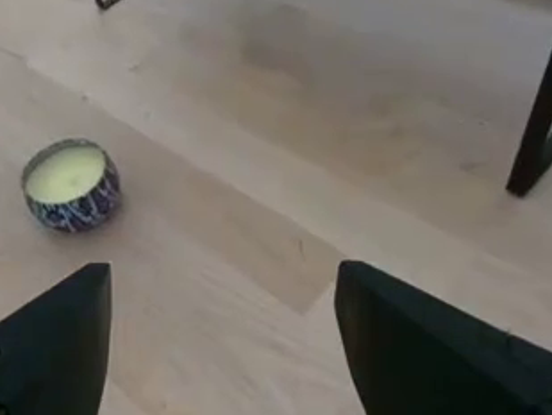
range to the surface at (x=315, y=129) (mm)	415
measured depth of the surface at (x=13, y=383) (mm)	59
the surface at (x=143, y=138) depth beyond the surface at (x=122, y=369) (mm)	113
